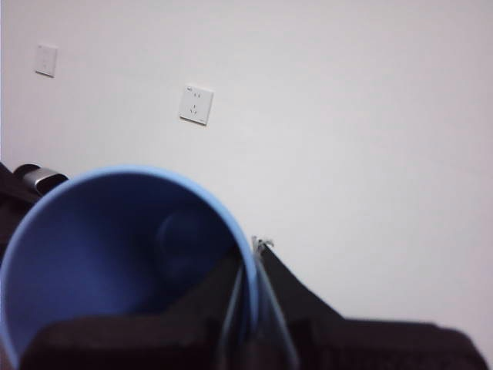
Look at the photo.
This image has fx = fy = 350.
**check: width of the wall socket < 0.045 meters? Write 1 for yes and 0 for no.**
0

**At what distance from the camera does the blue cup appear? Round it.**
Looks like 0.17 meters.

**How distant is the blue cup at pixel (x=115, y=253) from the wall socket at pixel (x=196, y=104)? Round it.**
It's about 0.80 meters.

